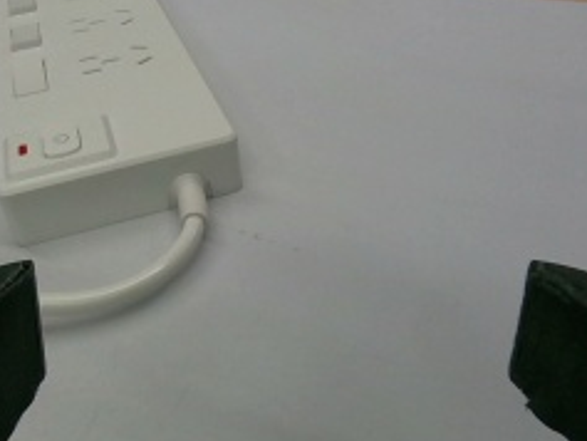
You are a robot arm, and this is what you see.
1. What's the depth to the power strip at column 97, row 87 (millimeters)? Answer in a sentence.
The power strip at column 97, row 87 lies at roughly 215 millimeters from the camera.
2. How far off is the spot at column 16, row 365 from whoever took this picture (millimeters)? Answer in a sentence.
The camera sees the spot at column 16, row 365 at a depth of 77 millimeters.
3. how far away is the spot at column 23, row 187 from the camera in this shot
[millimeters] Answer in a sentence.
As far as I can tell, the spot at column 23, row 187 is 171 millimeters from the camera.
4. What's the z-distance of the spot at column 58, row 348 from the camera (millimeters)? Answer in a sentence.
The distance between the lens and the spot at column 58, row 348 is 153 millimeters.
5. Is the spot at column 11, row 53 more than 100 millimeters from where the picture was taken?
Yes.
